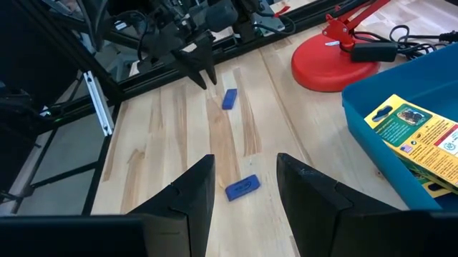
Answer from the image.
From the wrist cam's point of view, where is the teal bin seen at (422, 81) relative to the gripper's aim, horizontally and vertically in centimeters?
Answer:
right 25.2 cm / up 0.5 cm
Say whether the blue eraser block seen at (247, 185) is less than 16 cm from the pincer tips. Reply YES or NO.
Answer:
NO
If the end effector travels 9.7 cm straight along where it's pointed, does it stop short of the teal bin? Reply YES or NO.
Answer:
YES
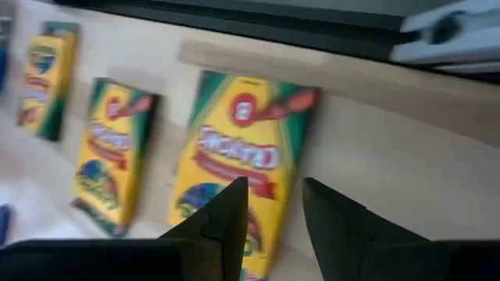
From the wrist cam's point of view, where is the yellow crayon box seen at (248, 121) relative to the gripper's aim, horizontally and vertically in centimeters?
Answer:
left 1.2 cm / up 2.1 cm
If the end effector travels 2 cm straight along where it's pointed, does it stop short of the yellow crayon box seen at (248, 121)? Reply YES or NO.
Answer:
YES
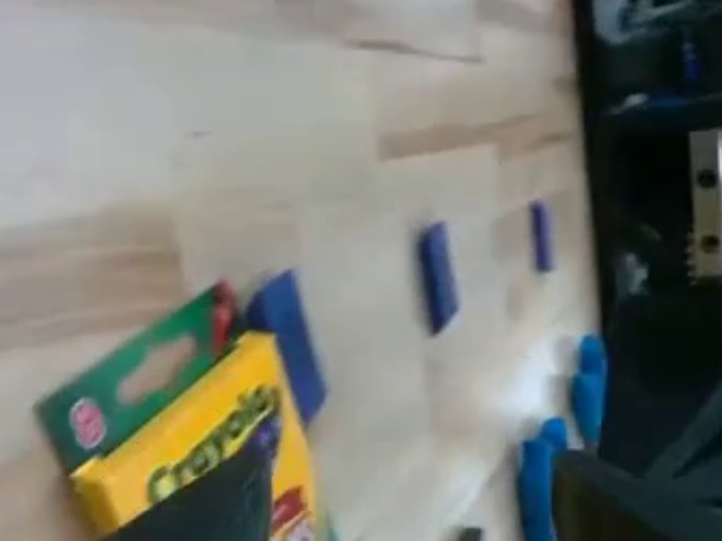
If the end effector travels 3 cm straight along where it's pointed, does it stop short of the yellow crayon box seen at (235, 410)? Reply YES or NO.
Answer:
YES
